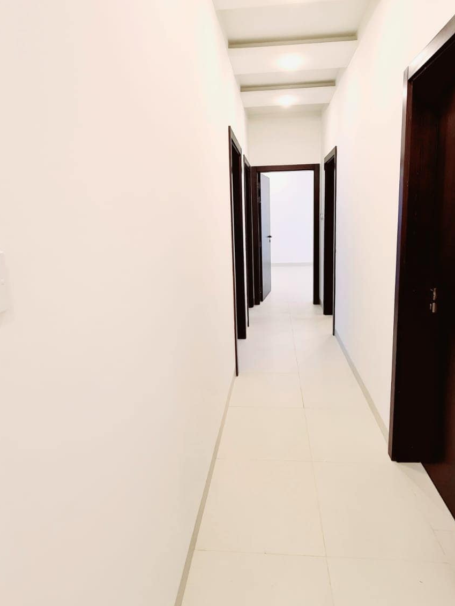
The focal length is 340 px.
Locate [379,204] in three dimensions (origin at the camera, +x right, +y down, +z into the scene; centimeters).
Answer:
(100, -65, 212)

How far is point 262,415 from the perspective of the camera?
249 centimetres

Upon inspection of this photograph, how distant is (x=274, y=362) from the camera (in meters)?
3.31

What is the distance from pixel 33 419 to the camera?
0.60 metres

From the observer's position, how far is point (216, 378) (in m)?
2.12

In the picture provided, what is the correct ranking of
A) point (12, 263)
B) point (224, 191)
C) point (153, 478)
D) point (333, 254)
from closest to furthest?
point (12, 263) < point (153, 478) < point (224, 191) < point (333, 254)

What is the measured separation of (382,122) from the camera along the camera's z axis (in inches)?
77.6

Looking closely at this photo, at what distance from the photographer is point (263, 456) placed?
2.10 m

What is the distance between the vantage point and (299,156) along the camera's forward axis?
4516 millimetres

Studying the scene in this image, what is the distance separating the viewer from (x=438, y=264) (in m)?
1.66

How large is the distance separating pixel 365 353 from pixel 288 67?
2.59 metres

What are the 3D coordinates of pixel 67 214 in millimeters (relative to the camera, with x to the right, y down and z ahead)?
(-299, -171, 650)

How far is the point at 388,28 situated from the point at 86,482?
251cm

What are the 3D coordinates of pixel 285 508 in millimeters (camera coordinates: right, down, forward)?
(288, 966, 1751)

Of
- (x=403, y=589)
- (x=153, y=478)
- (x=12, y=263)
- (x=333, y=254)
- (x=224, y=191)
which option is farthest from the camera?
(x=333, y=254)

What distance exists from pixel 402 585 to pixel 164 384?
3.97 ft

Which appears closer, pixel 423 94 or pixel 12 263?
pixel 12 263

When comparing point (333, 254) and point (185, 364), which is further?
point (333, 254)

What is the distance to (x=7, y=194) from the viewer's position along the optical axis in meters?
0.52

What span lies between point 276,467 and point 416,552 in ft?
2.39

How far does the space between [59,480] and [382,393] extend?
2008mm

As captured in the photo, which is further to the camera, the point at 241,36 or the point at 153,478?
the point at 241,36

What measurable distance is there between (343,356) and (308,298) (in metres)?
2.35
